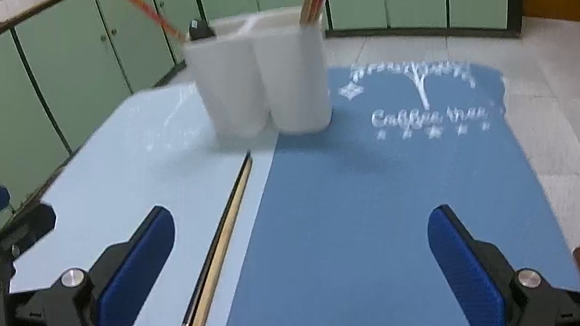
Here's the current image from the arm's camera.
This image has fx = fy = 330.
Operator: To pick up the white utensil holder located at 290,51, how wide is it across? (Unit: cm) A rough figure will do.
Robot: Around 7 centimeters, I'd say.
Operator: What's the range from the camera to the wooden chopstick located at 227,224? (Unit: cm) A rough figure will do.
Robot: 27 centimeters.
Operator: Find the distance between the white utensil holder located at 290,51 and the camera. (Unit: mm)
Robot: The white utensil holder located at 290,51 sits about 309 millimeters away.
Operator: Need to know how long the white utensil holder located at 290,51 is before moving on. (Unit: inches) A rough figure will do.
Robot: 6 inches, roughly.
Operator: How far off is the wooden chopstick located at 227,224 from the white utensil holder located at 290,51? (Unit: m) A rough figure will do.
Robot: ~0.17 meters
